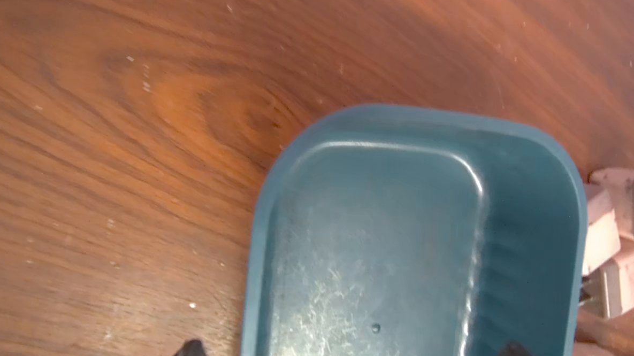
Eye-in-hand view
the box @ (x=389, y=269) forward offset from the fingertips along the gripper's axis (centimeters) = 10
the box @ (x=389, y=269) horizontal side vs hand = right
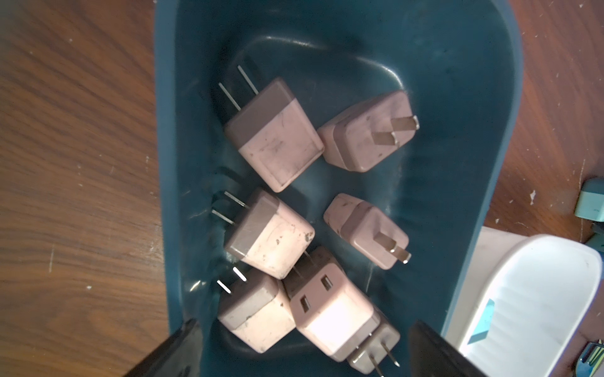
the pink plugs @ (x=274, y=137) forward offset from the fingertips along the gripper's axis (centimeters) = 5
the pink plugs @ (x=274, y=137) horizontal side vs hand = left
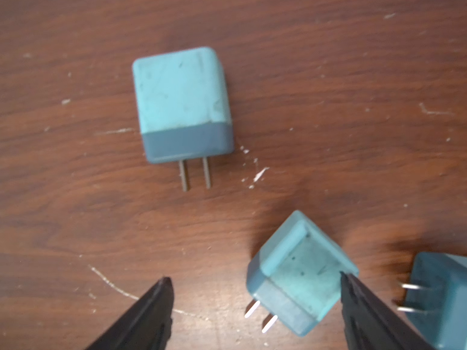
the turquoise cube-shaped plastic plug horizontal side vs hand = right
